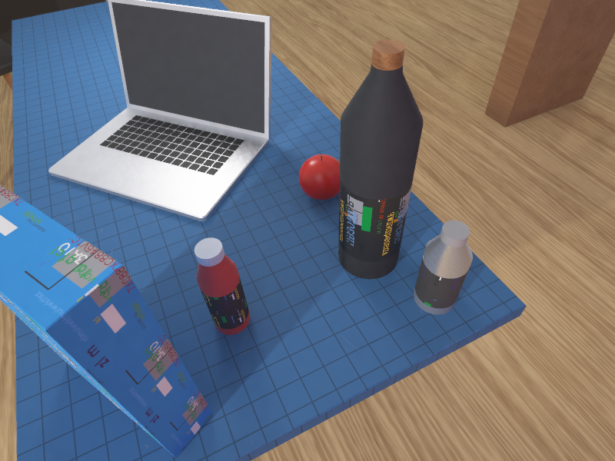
If I drew a straight line from the laptop seen at (181, 107) to the box seen at (96, 322), how long would it be, in millimeters?
Answer:
672
Any idea how far the surface at (528, 164) is from the surface at (87, 264), in millimeters?
Answer:
1774
Which is the more distant of the box seen at (96, 322) and the laptop seen at (181, 107)?
Answer:
laptop
Distance of the surface at (151, 412) relative to the bottle seen at (377, 165), in millimeters?
Answer:
322
Is the bottle seen at (377, 165) at less than 300 mm from the camera? Yes or no?
Answer:
No.
Roughly how much farther back than the surface at (428, 254) is the surface at (528, 164), in millimeters?
Answer:
1192
Of the surface at (87, 264) and the surface at (443, 406), which sits deeper in the scene?
Answer:
surface at (443, 406)
Tell me the distance between the surface at (137, 105) and the surface at (101, 36). I need it in millimeters.
Answer:
482
